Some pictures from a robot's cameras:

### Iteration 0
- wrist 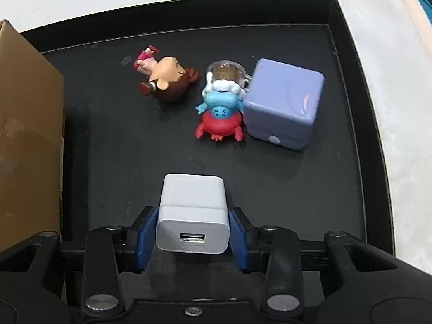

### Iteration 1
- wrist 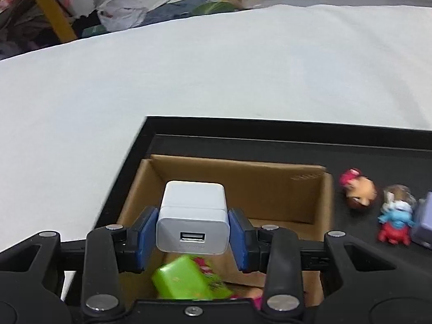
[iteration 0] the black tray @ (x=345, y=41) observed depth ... 19.2 centimeters.
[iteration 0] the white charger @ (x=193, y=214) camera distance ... 12.2 centimeters.
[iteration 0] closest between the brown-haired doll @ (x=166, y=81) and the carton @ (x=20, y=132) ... The carton.
